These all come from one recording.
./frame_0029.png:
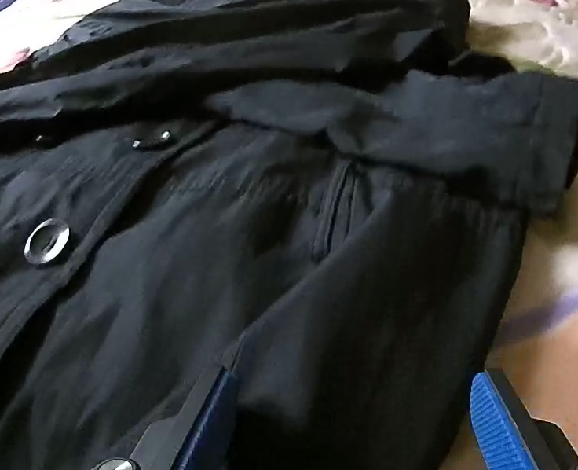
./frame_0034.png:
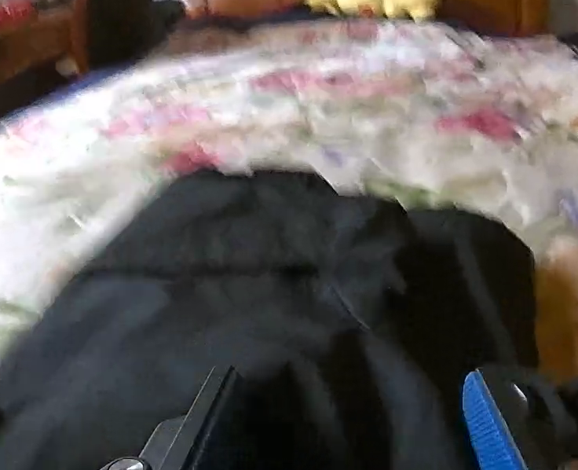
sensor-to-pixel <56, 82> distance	1.732 meters
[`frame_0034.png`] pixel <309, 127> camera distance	0.602 meters
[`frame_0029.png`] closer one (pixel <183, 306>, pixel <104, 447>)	pixel <104, 447>
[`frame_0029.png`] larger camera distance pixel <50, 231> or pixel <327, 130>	pixel <327, 130>
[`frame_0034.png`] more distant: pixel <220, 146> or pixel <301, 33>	pixel <301, 33>
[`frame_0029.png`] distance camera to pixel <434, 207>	0.189 meters
